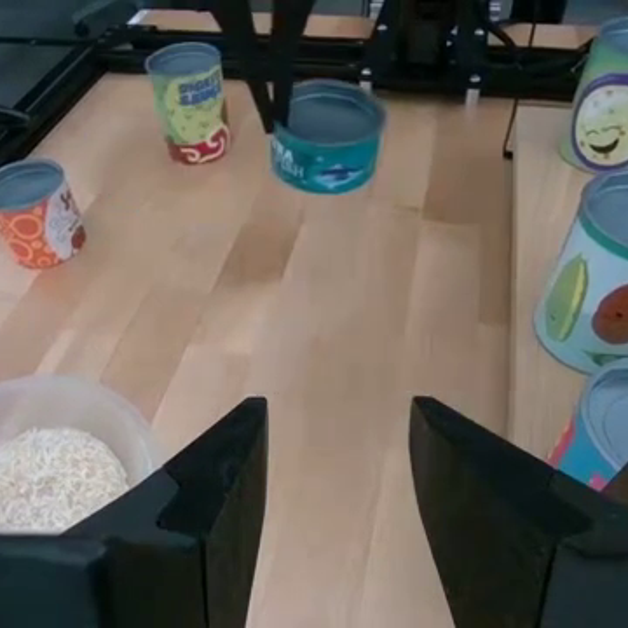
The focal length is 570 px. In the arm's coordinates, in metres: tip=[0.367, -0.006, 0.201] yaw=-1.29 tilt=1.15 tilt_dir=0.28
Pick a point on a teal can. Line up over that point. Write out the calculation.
Teal can: at (327, 135)
Going straight down, the gripper lands: below the image
Offset right in the image ≈ 0.014 m
Offset up in the image ≈ 0.239 m
Image right, in the arm's axes = (cos(yaw), sin(yaw)) = (cos(-1.29), sin(-1.29)) = (0.277, -0.961)
Image up, in the arm's axes = (-sin(yaw), cos(yaw)) = (0.961, 0.277)
Move = offset right × image right + offset up × image up = 0.014 × (0.277, -0.961) + 0.239 × (0.961, 0.277) = (0.234, 0.053) m
Goal = tip + move = (0.367, -0.006) + (0.234, 0.053) = (0.601, 0.047) m
Length of the move = √(0.234² + 0.053²) = 0.240 m
Lined up before the move (within 0.02 m)? 0.240 ≥ 0.02, so no
